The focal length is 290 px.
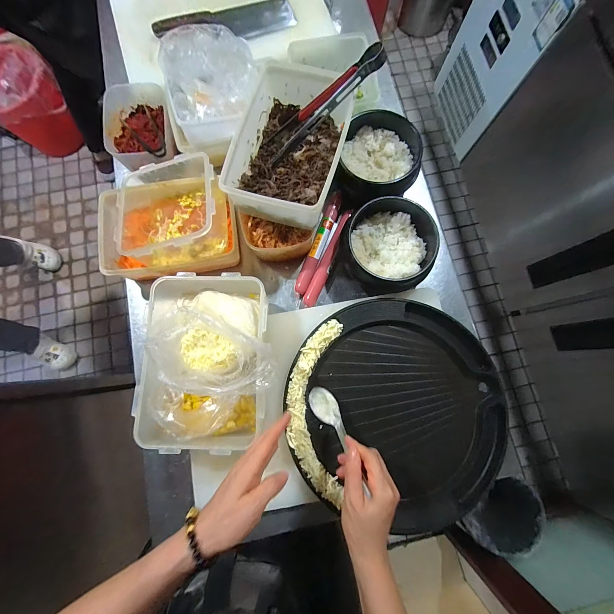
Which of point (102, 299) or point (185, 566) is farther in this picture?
point (102, 299)

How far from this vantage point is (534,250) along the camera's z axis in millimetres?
1219

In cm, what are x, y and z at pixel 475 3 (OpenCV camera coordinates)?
(57.0, -103.1, 97.0)

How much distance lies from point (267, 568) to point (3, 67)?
5.976 ft

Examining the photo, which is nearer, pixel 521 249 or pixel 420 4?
pixel 521 249

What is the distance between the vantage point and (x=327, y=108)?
40.9 centimetres

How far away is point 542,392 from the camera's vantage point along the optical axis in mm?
1126

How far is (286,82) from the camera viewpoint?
441 mm

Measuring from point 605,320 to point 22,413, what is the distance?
1.616 m

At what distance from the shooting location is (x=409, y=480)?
425 millimetres

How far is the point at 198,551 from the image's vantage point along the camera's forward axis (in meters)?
0.265

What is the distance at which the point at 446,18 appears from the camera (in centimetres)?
146.5

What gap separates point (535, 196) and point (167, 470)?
1.504 metres

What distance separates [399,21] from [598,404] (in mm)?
1908

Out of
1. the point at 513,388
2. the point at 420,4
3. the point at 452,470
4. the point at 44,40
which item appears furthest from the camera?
the point at 420,4

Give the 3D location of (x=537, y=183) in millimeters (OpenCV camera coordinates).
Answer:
(906, -484, 1122)

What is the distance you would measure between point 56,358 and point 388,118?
4.799ft

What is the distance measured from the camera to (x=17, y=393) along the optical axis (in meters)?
0.712

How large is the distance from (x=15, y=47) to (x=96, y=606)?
5.752 ft

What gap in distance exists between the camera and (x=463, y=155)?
1.214 metres

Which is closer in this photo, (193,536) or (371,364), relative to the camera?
(193,536)

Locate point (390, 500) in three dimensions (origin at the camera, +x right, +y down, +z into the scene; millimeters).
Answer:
(90, 210, 310)

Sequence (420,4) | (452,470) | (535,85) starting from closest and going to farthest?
(452,470) → (535,85) → (420,4)
